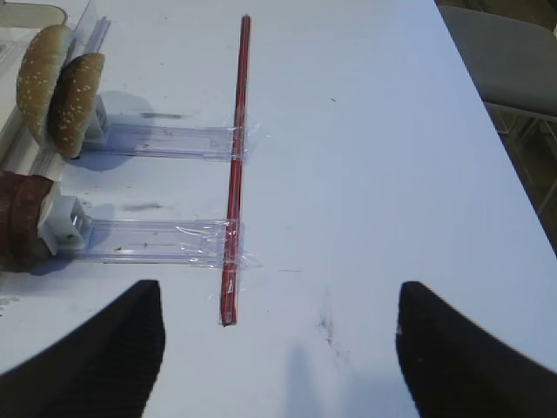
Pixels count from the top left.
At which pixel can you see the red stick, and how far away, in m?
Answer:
(236,166), 0.36 m
